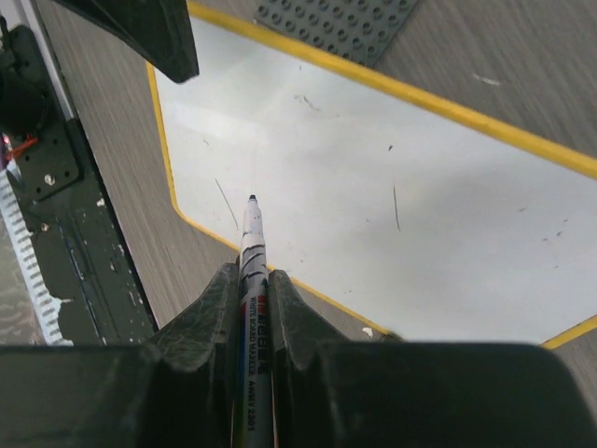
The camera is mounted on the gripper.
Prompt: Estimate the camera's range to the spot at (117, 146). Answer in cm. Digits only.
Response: 41.6

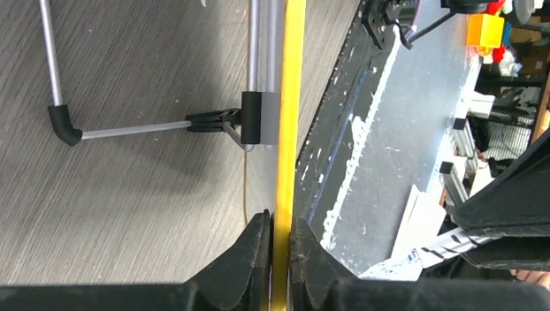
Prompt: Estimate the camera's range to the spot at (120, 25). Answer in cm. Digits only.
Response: 26.1

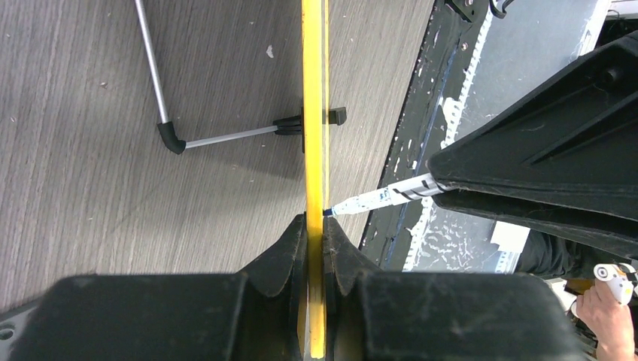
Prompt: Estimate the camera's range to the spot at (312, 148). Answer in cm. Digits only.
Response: 10.7

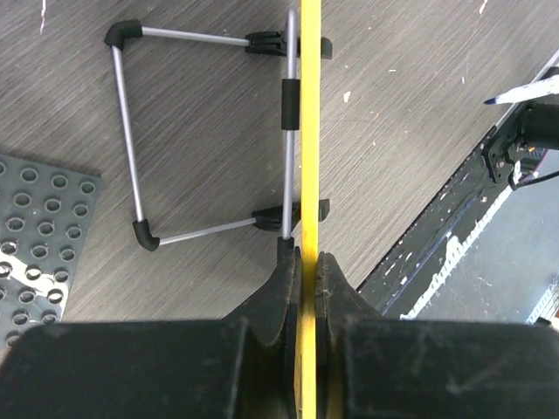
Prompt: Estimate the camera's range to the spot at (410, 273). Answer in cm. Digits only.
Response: 48.9

